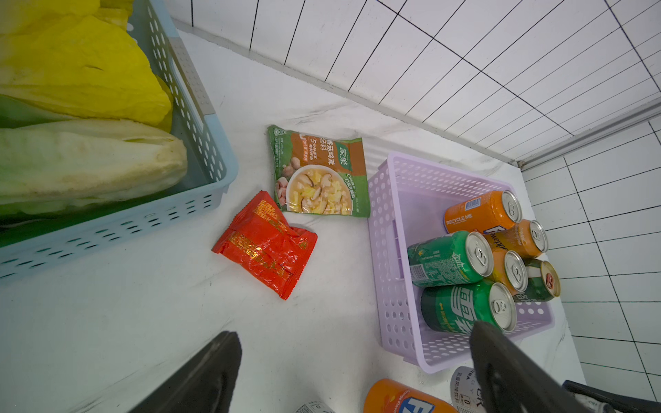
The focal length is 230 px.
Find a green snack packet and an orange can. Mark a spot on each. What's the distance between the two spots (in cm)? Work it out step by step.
Green snack packet: at (320, 165), depth ≈ 34.0 cm
Orange can: at (487, 214), depth ≈ 38.0 cm
Offset across the image ≈ 27.8 cm
Depth offset = 38.0 − 34.0 = 4.0 cm
Distance = √(offset across the image² + depth offset²) = √(27.8² + 4.0²) = 28.1 cm
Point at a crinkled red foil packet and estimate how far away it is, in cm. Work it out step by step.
Location: (272, 247)
Opposite edges: (234, 218), (304, 266)
Apparent size = √((304 − 234)² + (266 − 218)²) = 85 px
Real size ≈ 9.8 cm
Distance from the camera = focal length × real size ÷ apparent size = 230 × 9.8 ÷ 85 = 26.5 cm
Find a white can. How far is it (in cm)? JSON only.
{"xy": [464, 388], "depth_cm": 28.4}
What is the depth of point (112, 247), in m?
0.215
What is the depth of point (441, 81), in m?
0.451
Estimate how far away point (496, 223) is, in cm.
37.2
